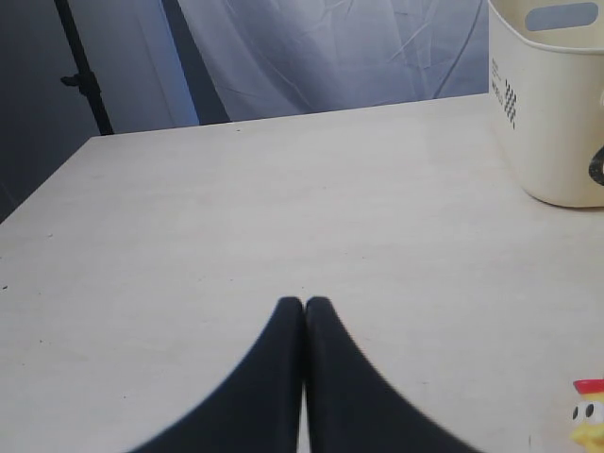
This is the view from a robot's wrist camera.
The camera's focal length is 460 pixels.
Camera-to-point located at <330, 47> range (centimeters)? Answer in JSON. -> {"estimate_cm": 81.3}
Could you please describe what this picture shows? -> The picture shows a mostly bare, pale tabletop with a cream container at the upper right, a partly visible red, yellow and white item at the lower right, a dark gripper at the bottom edge, and a greyish-blue backdrop behind the table.
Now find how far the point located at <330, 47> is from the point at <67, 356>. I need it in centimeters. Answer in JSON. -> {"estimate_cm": 64.0}
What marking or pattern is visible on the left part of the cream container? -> A cluster of small dark marks
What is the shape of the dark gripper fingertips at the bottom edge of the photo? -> Together, they form a pointed shape that narrows towards the top.
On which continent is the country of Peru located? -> Peru is located in South America.
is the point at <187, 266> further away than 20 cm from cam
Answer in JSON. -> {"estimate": true}
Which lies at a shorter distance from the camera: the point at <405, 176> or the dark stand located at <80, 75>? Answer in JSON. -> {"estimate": "point at <405, 176>"}
